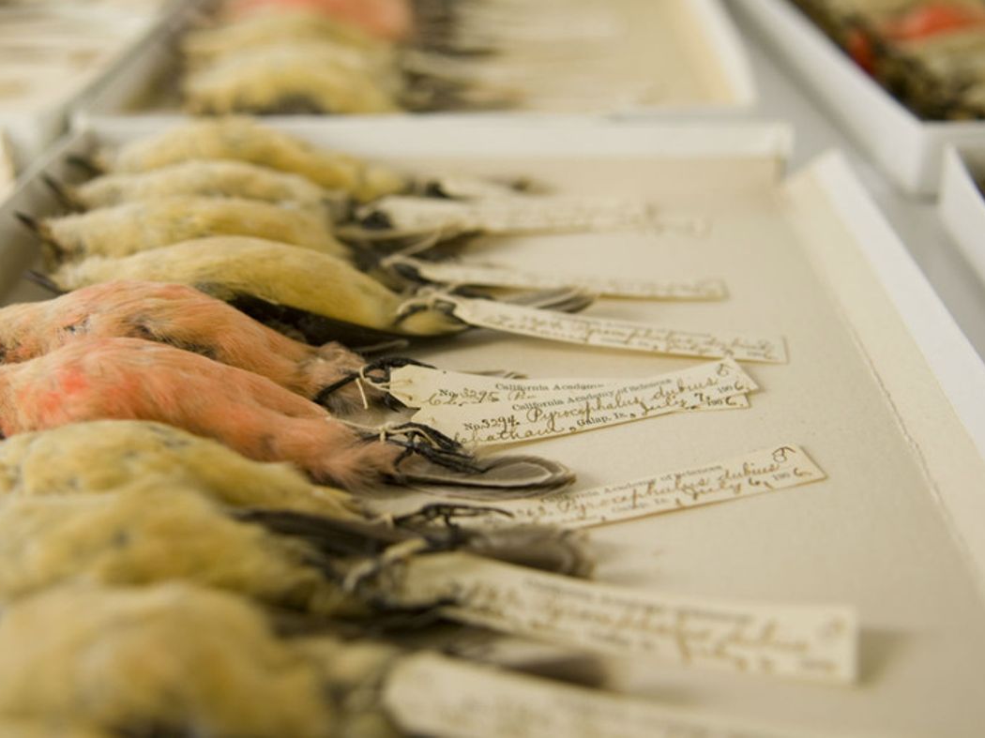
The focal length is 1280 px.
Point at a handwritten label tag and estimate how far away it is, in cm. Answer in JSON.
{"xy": [637, 620], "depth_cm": 18.7}
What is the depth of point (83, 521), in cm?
17.8
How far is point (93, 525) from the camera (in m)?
0.177
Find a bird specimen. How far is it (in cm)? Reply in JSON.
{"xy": [211, 416], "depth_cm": 21.4}
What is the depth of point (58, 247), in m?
0.272
